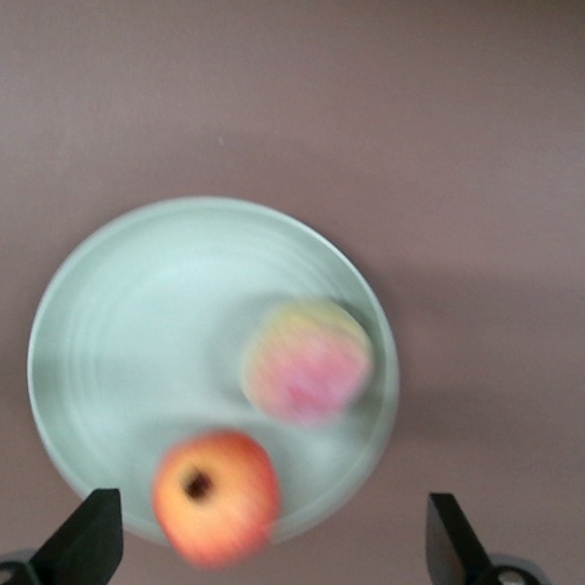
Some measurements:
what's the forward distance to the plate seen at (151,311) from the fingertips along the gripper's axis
Looks like 17.7 cm.
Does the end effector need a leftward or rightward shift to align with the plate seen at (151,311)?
Left.
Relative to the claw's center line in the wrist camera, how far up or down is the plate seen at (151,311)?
Nudge it 4.2 cm up.
